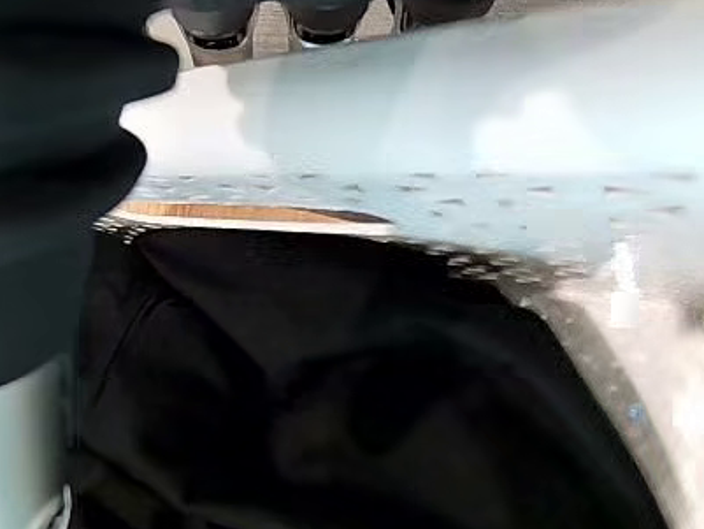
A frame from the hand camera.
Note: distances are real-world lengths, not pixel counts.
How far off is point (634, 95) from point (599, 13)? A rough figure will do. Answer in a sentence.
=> Point (599, 13) and point (634, 95) sit about 11 mm from each other.
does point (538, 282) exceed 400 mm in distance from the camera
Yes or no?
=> no
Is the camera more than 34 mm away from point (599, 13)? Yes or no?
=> yes
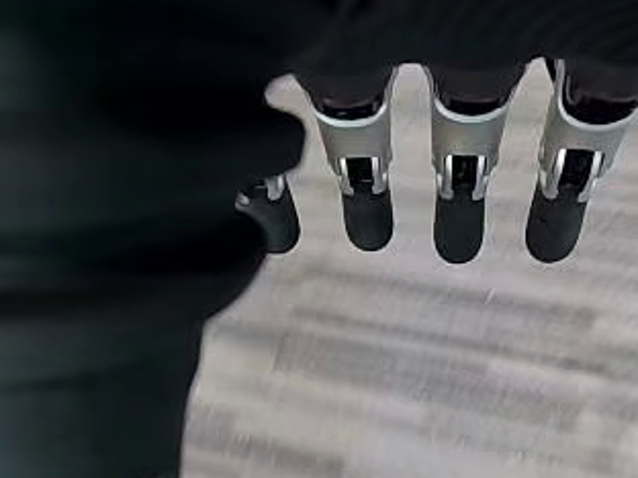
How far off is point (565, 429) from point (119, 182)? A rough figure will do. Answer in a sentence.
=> Point (119, 182) and point (565, 429) sit about 557 mm from each other.
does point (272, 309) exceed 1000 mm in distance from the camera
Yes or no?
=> no
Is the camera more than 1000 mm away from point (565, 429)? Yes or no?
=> no
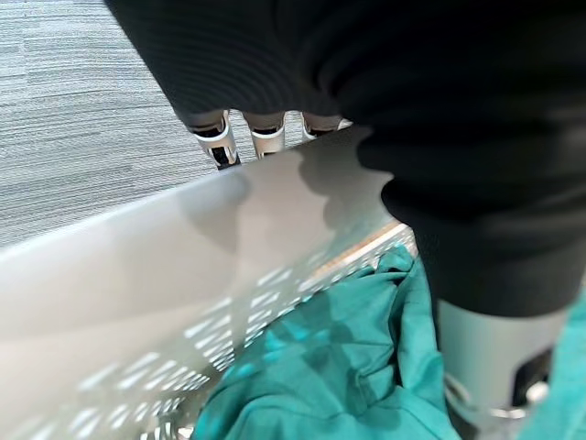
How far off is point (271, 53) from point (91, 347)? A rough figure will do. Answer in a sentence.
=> Point (91, 347) and point (271, 53) sit about 77 mm from each other.
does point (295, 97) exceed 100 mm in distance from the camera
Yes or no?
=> no
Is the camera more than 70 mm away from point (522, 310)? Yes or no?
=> no
